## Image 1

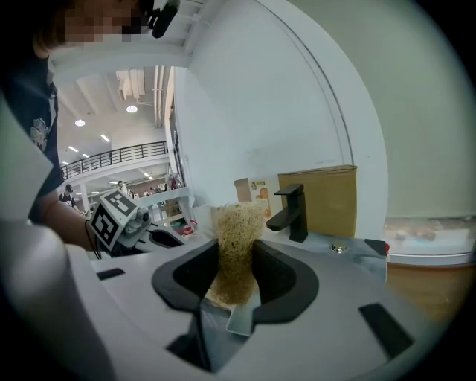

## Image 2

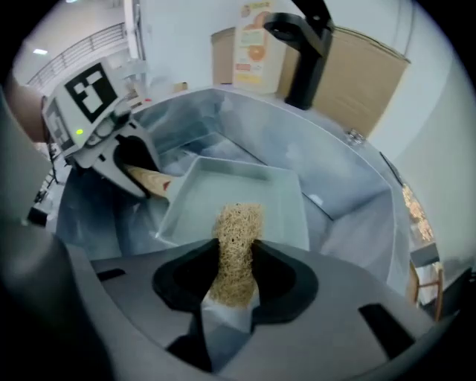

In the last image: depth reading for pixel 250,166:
210 millimeters
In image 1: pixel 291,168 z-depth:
411 millimeters
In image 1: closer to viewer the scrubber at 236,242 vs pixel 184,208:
The scrubber at 236,242
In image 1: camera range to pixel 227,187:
837 millimeters
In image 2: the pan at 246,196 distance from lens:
207 millimeters
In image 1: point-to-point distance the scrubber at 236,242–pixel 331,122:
408 millimeters
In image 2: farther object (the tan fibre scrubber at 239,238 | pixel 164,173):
Pixel 164,173
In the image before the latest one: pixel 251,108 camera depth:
496 millimeters
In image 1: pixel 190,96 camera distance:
1162 millimeters
